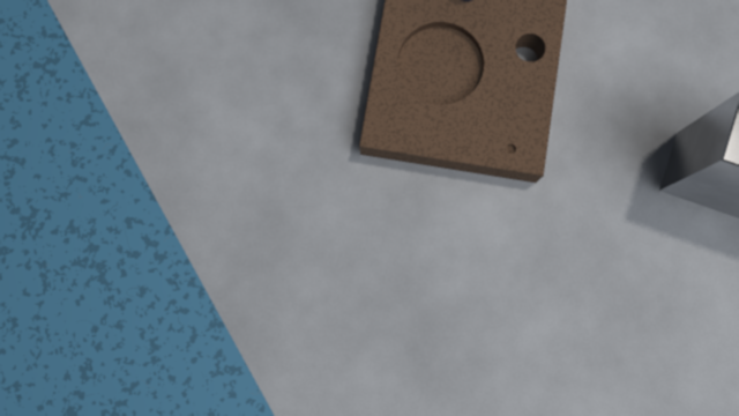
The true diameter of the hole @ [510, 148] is 0.6 cm.
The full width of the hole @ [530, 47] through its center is 1.7 cm.
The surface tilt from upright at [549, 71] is 90°.
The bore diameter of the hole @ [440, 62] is 5.0 cm.
